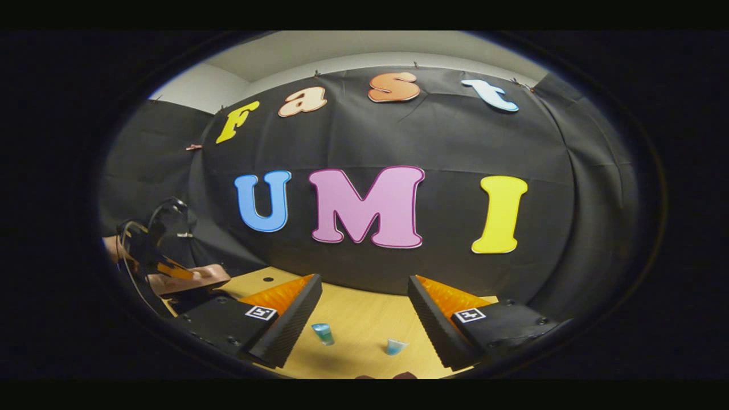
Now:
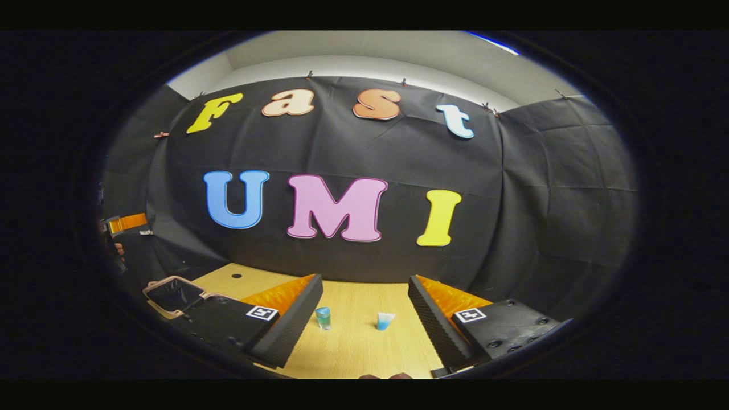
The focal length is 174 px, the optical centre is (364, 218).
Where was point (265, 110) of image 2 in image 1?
[281, 112]
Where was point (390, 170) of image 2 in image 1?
[425, 155]
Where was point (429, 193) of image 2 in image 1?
[484, 181]
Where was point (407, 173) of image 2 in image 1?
[448, 157]
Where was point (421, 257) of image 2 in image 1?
[478, 268]
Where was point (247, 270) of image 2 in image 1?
[282, 274]
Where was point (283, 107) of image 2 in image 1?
[298, 106]
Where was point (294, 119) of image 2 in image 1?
[309, 115]
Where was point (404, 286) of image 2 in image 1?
hidden
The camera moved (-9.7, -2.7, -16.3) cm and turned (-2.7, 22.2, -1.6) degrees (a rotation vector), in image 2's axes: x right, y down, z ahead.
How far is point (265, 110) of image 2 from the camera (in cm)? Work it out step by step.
In image 1: (281, 112)
Lens distortion: too large to triangulate
Depth by eye ≈ 54.5 cm
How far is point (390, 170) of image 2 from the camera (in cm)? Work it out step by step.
In image 1: (425, 155)
Lens distortion: too large to triangulate
Depth by eye ≈ 66.5 cm
